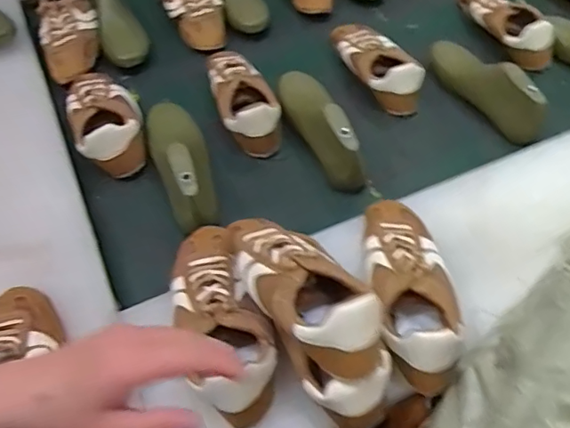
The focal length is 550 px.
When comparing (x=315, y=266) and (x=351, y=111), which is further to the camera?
(x=351, y=111)

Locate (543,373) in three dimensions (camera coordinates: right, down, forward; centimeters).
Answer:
(20.7, 12.7, 42.5)

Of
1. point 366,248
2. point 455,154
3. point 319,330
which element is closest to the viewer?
point 319,330

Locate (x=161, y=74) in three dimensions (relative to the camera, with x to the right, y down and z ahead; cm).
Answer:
(-22.9, -25.9, 103.7)

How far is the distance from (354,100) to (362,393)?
0.601 m

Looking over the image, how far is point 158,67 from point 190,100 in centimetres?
9.4

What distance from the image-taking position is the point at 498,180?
2.655ft

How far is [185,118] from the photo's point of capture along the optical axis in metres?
0.863

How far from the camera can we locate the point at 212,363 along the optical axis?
1.072ft

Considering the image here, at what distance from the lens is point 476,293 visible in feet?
2.455

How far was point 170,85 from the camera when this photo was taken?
1.033 metres

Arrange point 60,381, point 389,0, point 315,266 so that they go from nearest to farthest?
point 60,381, point 315,266, point 389,0

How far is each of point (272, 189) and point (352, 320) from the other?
0.393 metres

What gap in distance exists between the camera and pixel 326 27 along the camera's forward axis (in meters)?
1.128

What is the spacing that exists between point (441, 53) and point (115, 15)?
0.619m

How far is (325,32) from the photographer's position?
1.100m

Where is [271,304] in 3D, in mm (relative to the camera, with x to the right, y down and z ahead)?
(-13, 92, 554)

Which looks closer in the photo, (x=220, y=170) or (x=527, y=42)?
(x=220, y=170)

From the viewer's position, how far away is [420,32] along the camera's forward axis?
1.204 metres

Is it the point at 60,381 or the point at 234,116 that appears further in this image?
the point at 234,116

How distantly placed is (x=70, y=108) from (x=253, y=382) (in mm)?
586

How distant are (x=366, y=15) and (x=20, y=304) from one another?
91.1 cm

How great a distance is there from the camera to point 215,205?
82.2 centimetres
